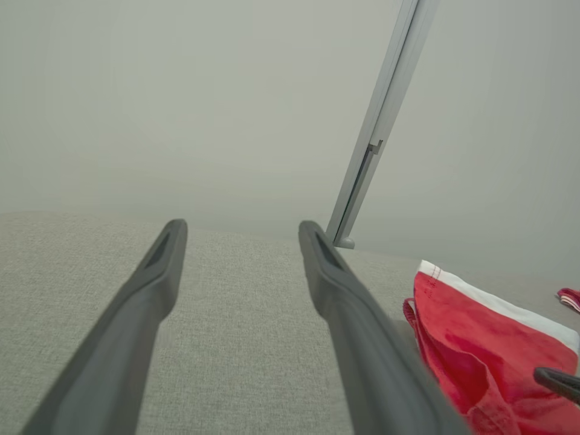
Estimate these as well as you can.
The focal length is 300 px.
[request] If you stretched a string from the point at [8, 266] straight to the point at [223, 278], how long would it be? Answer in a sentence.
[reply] The point at [8, 266] and the point at [223, 278] are 9.1 inches apart.
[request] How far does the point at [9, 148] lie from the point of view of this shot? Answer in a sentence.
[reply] From the viewpoint of this photo, the point at [9, 148] is 23.9 inches away.
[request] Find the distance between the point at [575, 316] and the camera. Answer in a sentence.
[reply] The photo places the point at [575, 316] at a depth of 18.4 inches.
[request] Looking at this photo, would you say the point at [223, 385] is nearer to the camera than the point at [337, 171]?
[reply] yes
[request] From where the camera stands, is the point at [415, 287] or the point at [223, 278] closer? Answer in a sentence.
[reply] Of the point at [415, 287] and the point at [223, 278], nearest the camera position is the point at [415, 287].
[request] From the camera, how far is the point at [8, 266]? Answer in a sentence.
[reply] From where the picture was taken, the point at [8, 266] is about 10.9 inches away.
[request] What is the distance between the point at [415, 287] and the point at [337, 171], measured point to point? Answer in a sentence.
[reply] A straight line from the point at [415, 287] to the point at [337, 171] would be 19.1 inches long.
